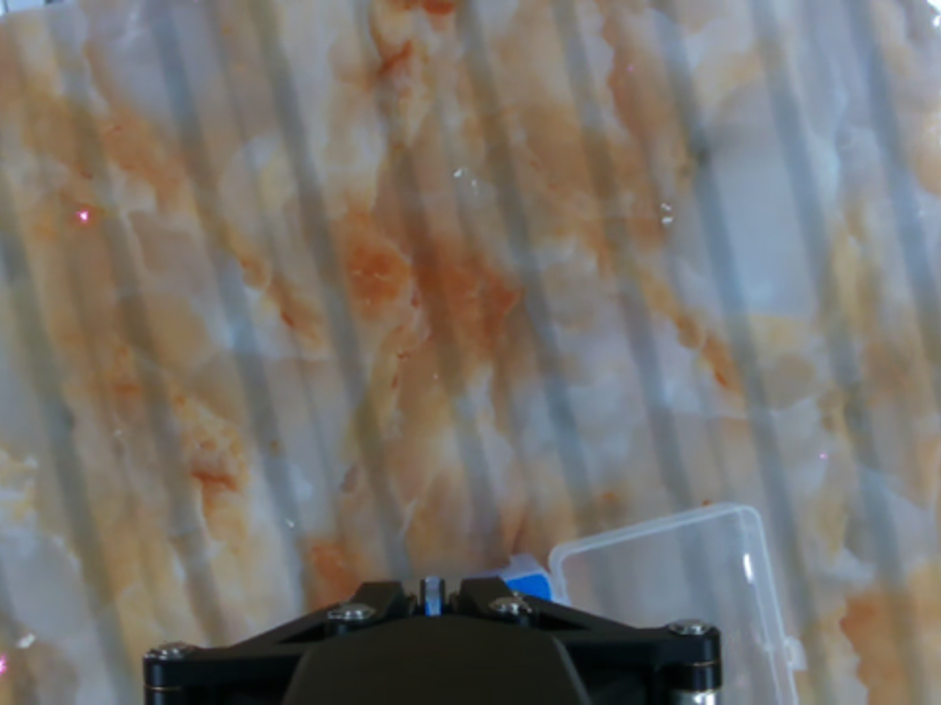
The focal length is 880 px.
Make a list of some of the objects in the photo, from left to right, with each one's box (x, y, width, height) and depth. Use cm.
1. blue object: [506, 574, 45, 27], 33.6 cm
2. clear plastic container: [549, 503, 255, 202], 37.2 cm

